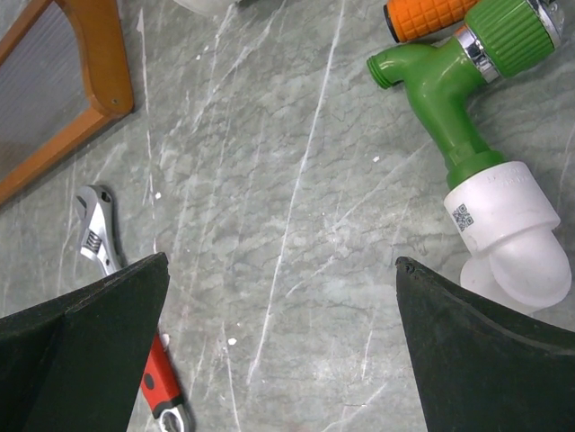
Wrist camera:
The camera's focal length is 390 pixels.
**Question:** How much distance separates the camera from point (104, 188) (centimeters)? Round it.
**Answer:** Maybe 39 cm.

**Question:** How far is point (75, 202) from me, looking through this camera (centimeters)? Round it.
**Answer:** It's about 40 cm away.

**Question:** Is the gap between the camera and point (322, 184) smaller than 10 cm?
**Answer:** no

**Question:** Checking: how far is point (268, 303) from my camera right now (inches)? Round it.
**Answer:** About 11 in from the camera.

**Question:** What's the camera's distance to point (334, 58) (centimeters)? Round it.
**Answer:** Roughly 25 cm from the viewpoint.

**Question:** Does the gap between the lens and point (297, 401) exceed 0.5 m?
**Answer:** no

